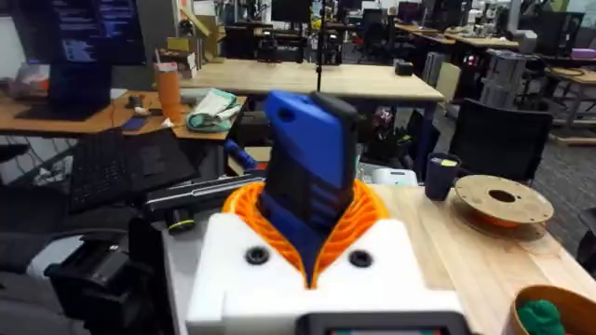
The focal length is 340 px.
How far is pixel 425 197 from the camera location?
0.861 m

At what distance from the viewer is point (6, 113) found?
160.5 centimetres

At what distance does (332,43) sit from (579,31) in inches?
110.14

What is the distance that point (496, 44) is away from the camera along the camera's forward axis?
3982mm

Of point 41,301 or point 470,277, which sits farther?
point 470,277

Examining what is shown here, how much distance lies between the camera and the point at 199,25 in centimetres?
301.7

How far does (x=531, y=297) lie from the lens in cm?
47.8

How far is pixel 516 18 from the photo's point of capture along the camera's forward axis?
3.901 metres

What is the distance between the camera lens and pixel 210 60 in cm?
303.7

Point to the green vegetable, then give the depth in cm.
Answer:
(550, 312), 43.9 cm

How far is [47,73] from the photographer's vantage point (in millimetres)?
1916

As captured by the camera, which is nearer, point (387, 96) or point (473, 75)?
point (387, 96)

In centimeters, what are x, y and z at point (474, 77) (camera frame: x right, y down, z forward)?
(228.8, -112.9, 451.6)

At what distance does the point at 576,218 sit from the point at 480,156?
101.9cm

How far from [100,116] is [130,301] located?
1532 mm

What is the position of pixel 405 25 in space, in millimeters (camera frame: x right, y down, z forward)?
(1803, -2391, 5928)

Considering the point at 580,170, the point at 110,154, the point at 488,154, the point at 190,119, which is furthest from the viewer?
the point at 580,170

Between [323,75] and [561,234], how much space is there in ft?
6.162

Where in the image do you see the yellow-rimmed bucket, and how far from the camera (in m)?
(527, 300), 0.478 m
